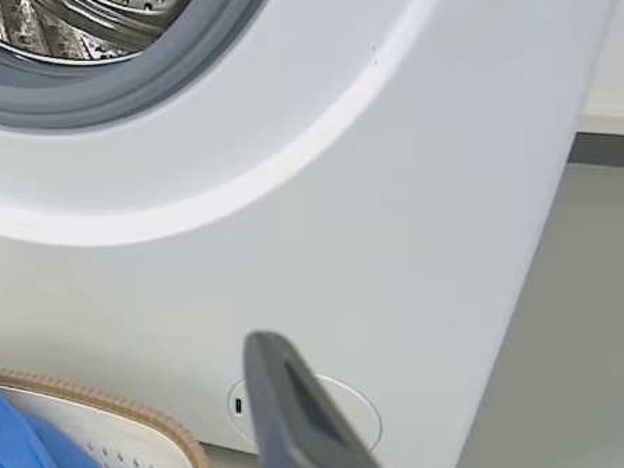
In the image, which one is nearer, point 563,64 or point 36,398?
point 563,64

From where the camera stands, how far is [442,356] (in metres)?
0.480

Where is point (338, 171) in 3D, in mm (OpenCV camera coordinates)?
(12, -35, 408)

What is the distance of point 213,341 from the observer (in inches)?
19.80

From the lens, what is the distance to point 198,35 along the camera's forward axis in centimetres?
39.2

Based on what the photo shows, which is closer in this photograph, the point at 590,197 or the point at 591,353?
the point at 591,353

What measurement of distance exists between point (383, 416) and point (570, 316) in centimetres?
35.5

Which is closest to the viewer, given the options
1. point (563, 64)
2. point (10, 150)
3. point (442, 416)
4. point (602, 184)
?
point (563, 64)

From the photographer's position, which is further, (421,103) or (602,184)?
(602,184)

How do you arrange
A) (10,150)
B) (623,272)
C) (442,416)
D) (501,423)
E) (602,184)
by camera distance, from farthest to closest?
(602,184) → (623,272) → (501,423) → (442,416) → (10,150)

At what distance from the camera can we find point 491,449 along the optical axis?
65.3 cm

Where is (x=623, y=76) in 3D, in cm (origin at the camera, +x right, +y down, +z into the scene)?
(35.7, -18.3, 98.3)

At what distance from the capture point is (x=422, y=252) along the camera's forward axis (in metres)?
0.434

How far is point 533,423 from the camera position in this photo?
682mm

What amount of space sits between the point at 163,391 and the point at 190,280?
128 mm

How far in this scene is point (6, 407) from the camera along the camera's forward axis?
17.19 inches

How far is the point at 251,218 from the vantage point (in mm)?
432

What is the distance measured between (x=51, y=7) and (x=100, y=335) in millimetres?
422

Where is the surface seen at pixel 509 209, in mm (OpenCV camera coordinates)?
(99, -11, 411)

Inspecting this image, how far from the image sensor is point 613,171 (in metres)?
1.046

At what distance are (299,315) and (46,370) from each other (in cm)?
23.9

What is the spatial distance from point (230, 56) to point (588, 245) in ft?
2.061
